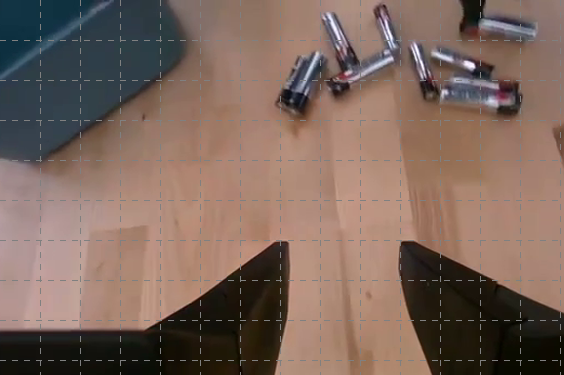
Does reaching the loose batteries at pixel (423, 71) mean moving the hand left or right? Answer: Right
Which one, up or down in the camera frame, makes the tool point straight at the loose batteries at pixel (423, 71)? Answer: Up
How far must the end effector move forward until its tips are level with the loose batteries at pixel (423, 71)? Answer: About 16.1 centimeters
